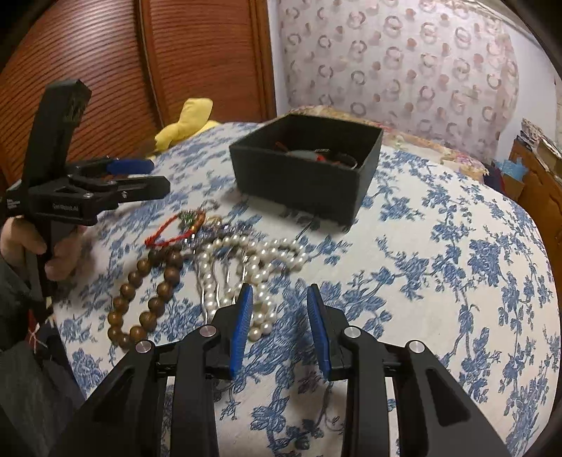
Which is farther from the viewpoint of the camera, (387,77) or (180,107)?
(387,77)

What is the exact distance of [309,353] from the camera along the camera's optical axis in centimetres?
11.5

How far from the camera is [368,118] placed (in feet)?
5.607

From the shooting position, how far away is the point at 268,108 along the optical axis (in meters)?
1.302

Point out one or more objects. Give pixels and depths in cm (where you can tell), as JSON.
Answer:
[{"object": "pearl necklace", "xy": [253, 271]}, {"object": "wooden wardrobe", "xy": [105, 70]}, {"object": "black box", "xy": [302, 179], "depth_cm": 17.5}, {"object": "red cord bracelet", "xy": [172, 230]}, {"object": "brown wooden bead bracelet", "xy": [148, 292]}]

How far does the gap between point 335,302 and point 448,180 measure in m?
0.255

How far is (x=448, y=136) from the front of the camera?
1.335 metres

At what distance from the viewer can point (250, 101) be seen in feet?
3.634

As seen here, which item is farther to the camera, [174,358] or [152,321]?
[152,321]

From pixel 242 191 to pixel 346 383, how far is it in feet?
0.666

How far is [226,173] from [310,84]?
2105 mm

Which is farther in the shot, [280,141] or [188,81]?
[188,81]

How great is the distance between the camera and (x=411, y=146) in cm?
94.4

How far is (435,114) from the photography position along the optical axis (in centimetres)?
129.5

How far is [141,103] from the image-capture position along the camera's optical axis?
0.618m

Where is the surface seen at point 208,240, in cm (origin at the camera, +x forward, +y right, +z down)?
(16.7, -5.8, 0.3)

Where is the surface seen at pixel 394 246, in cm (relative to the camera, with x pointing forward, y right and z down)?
(16.4, 9.6, 0.8)

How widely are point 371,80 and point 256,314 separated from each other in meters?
2.118
